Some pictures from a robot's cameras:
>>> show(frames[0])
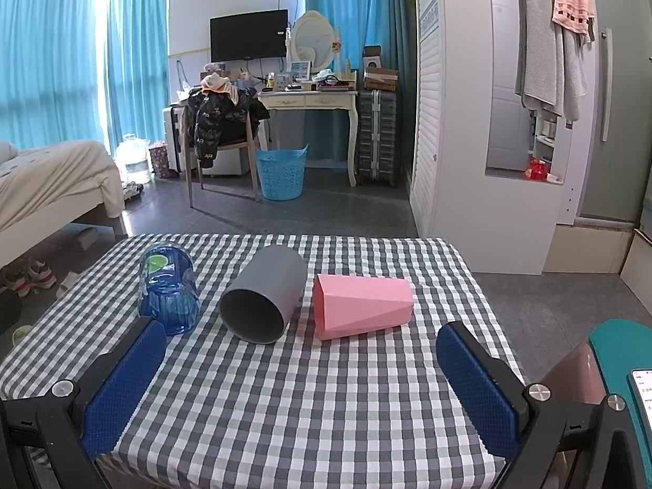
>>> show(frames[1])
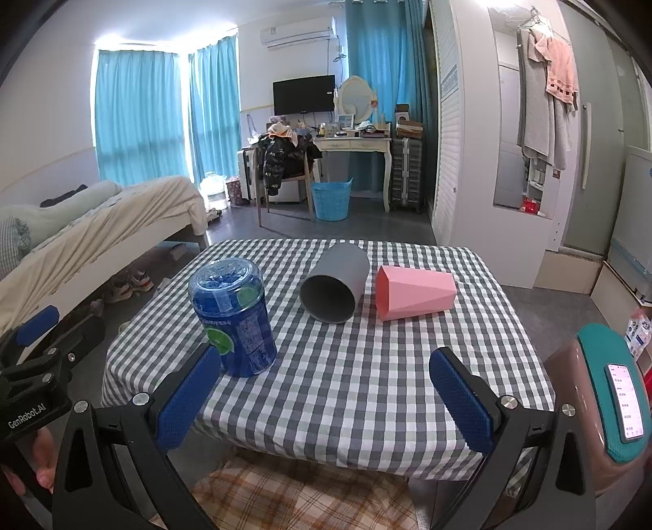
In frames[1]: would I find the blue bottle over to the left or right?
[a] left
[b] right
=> [a] left
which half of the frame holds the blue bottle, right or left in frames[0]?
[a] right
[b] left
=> [b] left
